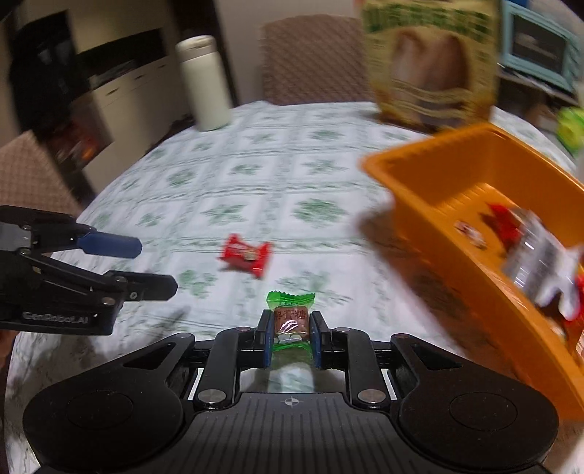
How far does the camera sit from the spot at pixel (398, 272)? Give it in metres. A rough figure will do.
0.20
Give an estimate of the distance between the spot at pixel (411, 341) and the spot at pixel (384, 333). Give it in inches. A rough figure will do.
4
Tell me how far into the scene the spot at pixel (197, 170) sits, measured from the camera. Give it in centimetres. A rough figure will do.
36
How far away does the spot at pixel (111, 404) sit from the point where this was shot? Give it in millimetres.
45
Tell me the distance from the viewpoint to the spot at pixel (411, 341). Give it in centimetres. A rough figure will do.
8
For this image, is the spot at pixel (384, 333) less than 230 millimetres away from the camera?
yes
